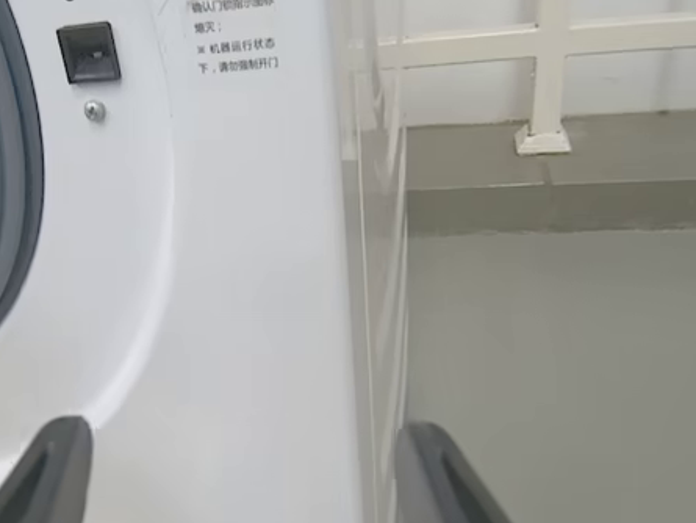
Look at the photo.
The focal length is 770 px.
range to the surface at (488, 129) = 1191 mm
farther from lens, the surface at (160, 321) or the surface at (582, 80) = The surface at (582, 80)
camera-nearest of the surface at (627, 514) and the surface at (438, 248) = The surface at (627, 514)
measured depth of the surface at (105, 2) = 280 mm
